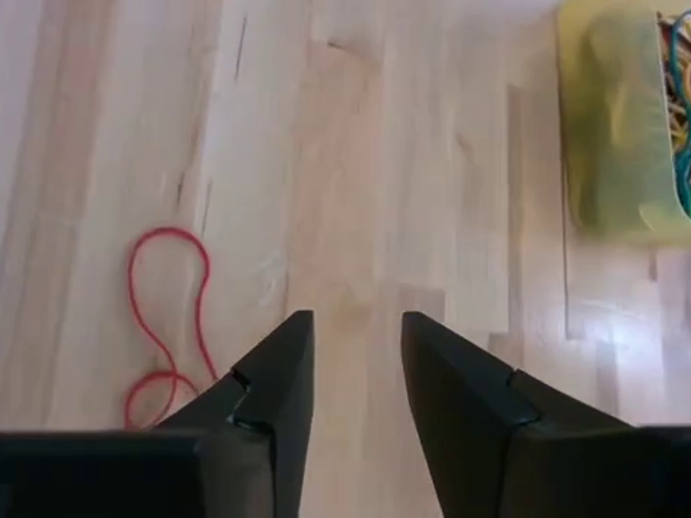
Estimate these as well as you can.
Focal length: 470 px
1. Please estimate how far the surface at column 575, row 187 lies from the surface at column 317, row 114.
about 17.3 cm
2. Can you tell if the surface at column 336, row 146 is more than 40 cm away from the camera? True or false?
false
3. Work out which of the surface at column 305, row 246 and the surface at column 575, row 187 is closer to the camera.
the surface at column 305, row 246
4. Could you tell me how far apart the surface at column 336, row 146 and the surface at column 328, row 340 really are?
about 9.8 cm
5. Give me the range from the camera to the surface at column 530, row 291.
about 28.0 cm
